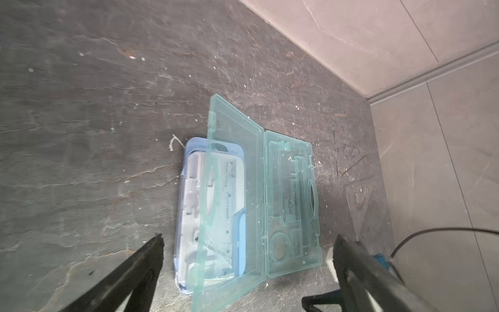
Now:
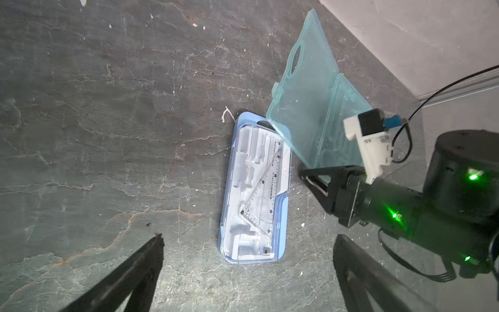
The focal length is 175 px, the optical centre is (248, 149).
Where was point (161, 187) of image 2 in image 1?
[104, 231]
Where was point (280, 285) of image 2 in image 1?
[246, 301]
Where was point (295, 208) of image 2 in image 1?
[255, 222]
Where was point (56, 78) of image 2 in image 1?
out of view
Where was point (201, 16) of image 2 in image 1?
[138, 48]
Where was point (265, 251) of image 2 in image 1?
[224, 273]
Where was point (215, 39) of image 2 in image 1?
[156, 69]
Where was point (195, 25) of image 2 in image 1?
[132, 57]
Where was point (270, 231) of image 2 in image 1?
[229, 251]
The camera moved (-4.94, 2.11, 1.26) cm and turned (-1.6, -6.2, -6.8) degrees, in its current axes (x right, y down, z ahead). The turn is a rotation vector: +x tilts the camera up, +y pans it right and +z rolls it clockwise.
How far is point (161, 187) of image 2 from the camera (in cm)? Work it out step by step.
Same point in image 1: (104, 231)
Lens distortion: small
With the camera's turn undone = (104, 231) rotated by (1.6, 6.2, 6.8) degrees = (127, 204)
Disparity in x = 127 - 161 = -34 px
Pixels from centre = 127 - 248 = -121 px
Depth = (focal length * move right - pixels from centre * move ahead) / disparity = (175 * (-4.94) - (-121) * 1.26) / (-34) = (-864.5 - (-152.46)) / (-34) = -712.04 / (-34) = 20.9 cm
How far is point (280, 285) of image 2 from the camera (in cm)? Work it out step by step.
Same point in image 1: (246, 301)
Lens distortion: small, but non-square pixels can throw off triangulation
Depth by eye ~ 27.2 cm
